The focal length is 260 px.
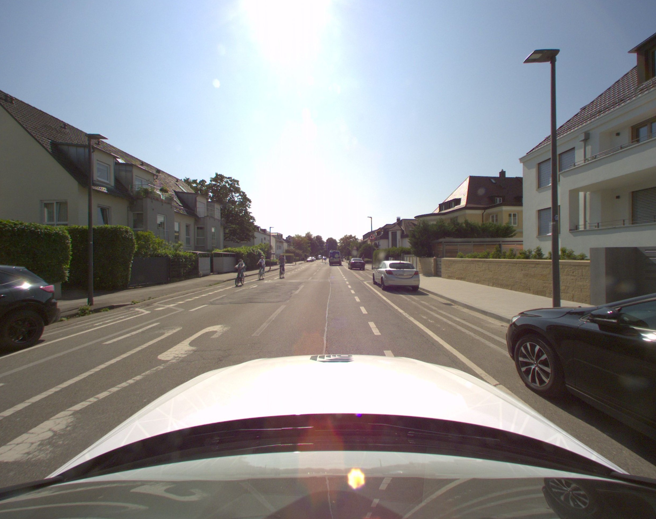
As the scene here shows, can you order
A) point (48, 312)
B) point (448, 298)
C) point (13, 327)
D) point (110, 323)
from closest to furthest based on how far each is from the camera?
1. point (13, 327)
2. point (48, 312)
3. point (110, 323)
4. point (448, 298)

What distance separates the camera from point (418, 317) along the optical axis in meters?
6.52

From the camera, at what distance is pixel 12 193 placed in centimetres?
1604

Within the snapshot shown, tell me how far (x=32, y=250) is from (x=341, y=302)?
10931mm

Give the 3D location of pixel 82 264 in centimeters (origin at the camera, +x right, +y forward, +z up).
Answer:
(-1213, 1278, -24)

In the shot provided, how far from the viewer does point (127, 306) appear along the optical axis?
9591mm

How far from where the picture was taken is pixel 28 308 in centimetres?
503

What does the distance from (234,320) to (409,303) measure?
5539mm

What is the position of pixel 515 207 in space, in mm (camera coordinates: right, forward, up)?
(20838, 28688, 5722)

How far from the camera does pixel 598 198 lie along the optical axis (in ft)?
42.1

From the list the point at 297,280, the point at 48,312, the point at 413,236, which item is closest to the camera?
the point at 48,312

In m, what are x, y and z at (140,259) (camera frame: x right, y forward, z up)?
(-10.68, 14.74, -0.01)

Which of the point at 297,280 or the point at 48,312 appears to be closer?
the point at 48,312

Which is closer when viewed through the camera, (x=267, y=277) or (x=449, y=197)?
(x=267, y=277)

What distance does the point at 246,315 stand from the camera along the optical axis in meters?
6.78

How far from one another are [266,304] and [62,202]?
17.4 meters

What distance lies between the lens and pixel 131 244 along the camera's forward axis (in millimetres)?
13531

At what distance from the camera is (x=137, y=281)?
14349 millimetres

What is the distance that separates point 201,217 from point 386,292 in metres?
25.7

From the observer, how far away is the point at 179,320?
6511 mm

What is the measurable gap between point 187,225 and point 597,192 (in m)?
32.9

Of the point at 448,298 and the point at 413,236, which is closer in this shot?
the point at 448,298

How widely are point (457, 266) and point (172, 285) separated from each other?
17.0 m
